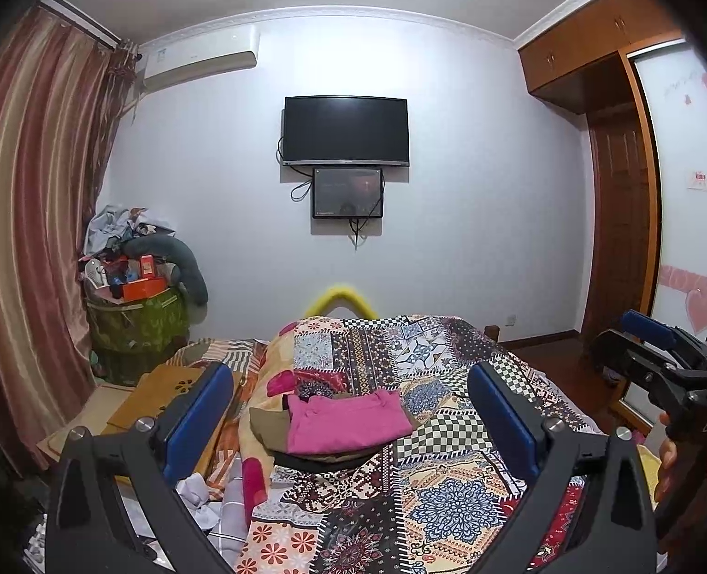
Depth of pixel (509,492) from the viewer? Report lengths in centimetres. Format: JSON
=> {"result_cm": 29.3}
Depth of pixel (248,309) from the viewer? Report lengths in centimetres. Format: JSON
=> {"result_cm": 168.3}
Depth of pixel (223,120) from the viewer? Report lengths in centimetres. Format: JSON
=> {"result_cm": 140.6}
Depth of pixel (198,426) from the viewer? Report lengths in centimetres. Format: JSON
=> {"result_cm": 8.1}
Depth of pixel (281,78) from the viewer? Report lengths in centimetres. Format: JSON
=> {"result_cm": 137.0}
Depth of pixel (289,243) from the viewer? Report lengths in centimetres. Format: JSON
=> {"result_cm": 162.5}
